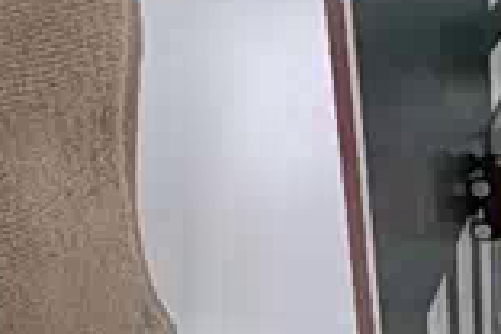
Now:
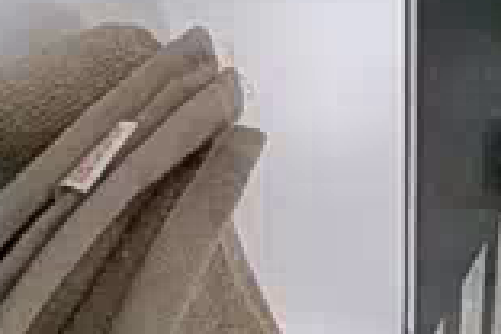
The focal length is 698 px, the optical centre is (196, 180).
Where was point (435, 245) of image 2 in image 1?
[395, 281]
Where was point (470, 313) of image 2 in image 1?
out of view
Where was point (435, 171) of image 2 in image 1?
[388, 207]
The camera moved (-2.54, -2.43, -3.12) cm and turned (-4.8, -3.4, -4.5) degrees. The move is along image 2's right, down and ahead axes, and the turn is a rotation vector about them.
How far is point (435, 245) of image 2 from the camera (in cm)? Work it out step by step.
Match in image 1: (395, 281)
Lens distortion: small
With the camera's turn undone = (395, 281) rotated by (4.8, 3.4, 4.5) degrees = (432, 240)
Shift in y = 240 - 245 = -5 px, too small to triangulate
Depth: about 321.4 cm
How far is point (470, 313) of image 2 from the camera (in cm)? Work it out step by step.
Match in image 1: out of view, so can't triangulate
Depth: about 389.7 cm
